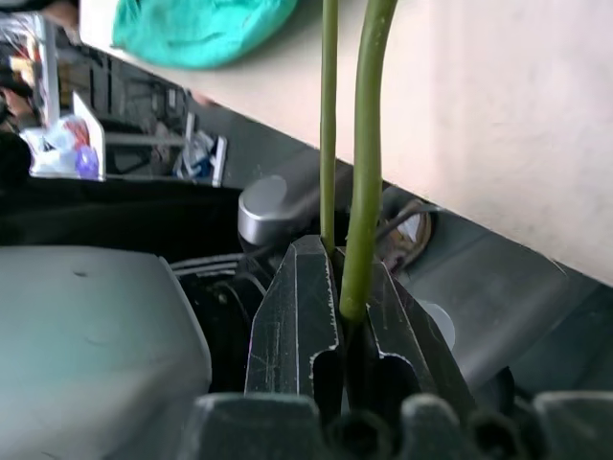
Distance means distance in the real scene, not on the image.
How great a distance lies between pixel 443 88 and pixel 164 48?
23.3 centimetres

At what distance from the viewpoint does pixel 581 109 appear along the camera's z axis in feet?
0.32

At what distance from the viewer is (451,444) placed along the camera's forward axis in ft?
0.16

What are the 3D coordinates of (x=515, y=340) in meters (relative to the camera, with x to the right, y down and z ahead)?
(0.156, 0.082, 0.274)

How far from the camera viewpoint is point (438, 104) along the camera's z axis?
0.13m

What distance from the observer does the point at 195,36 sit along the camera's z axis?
0.24 meters

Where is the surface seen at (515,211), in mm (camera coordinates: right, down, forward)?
(65, -5, 115)

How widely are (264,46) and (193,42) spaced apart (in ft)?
0.24

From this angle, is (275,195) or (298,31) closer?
(298,31)

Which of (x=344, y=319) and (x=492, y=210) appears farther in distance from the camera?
(x=492, y=210)

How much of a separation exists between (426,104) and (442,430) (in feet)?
0.37

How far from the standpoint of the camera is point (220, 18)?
21.9 centimetres

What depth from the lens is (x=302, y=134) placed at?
0.611 feet

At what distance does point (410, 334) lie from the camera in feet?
0.20

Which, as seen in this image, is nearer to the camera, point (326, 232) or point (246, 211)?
point (326, 232)

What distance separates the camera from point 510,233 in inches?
4.66

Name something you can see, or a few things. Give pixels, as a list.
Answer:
- wire (364, 144)
